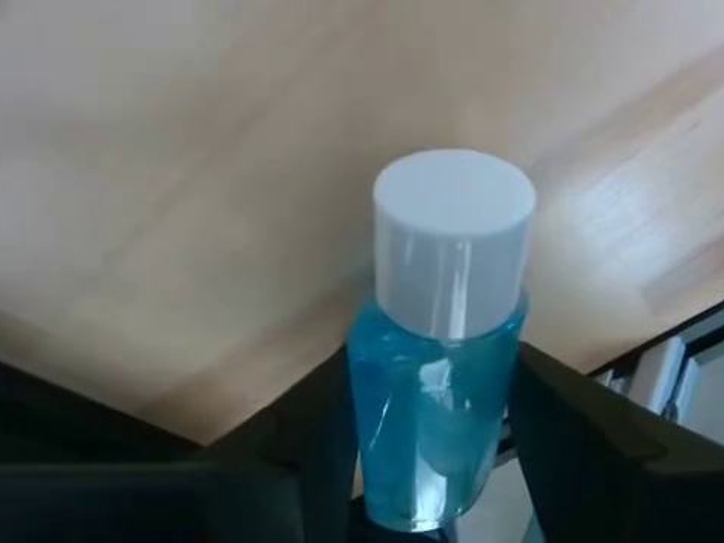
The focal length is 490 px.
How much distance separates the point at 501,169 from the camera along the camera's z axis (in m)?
0.072

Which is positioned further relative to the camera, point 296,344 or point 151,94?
point 296,344

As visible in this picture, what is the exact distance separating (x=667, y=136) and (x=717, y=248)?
30 millimetres

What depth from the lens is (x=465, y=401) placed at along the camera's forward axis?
82 mm

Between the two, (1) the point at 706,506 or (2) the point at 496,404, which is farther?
(2) the point at 496,404

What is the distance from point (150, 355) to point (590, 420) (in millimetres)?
76

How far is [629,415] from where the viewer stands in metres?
0.068

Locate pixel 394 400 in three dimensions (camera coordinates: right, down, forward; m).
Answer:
(0.006, 0.021, 0.081)

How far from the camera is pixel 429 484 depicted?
92mm

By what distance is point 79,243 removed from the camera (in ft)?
0.254

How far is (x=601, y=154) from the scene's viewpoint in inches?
2.92

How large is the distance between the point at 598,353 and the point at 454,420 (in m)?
0.044

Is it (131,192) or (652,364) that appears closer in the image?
(131,192)

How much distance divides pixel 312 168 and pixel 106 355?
5.4 cm

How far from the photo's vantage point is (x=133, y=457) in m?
0.112

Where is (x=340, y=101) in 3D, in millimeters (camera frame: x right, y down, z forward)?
(-3, -23, 67)

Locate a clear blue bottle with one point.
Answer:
(438, 395)

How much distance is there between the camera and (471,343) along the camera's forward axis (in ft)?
0.251
